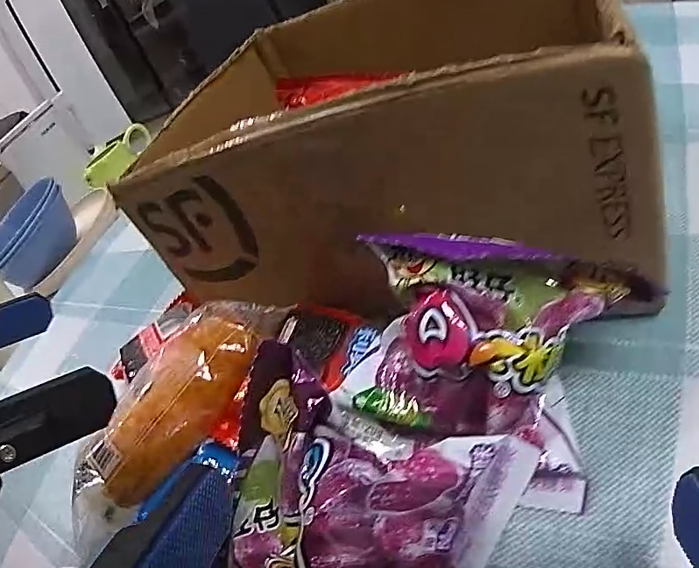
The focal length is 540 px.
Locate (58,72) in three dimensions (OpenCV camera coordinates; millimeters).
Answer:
(-1876, -1321, 2853)

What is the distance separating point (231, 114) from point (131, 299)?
0.587ft

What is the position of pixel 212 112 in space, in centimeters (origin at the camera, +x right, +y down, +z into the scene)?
(-7.5, -9.1, 27.3)

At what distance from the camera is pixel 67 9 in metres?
2.516

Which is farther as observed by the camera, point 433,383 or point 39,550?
point 39,550

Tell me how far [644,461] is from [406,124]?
0.426 ft

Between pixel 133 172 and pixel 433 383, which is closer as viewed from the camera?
pixel 433 383

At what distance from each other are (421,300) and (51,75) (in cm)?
362.5

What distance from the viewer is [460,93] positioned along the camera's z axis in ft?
0.467

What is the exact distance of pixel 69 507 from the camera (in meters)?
0.262

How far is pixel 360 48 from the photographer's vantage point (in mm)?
302

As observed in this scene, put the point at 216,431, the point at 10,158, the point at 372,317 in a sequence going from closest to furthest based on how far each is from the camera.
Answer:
the point at 216,431
the point at 372,317
the point at 10,158

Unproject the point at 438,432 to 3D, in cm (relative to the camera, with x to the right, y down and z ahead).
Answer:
(2.5, 4.3, 15.0)

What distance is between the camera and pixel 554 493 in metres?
0.155

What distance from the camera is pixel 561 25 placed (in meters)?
0.252

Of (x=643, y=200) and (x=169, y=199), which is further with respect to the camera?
(x=169, y=199)

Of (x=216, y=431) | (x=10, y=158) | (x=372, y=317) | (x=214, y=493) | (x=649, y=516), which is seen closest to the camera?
(x=214, y=493)

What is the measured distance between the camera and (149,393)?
0.183 metres

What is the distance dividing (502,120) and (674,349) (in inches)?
4.17

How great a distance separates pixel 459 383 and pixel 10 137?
1057mm

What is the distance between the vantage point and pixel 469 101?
143 mm

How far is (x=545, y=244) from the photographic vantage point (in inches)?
6.73

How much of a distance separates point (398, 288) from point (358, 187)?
0.040m
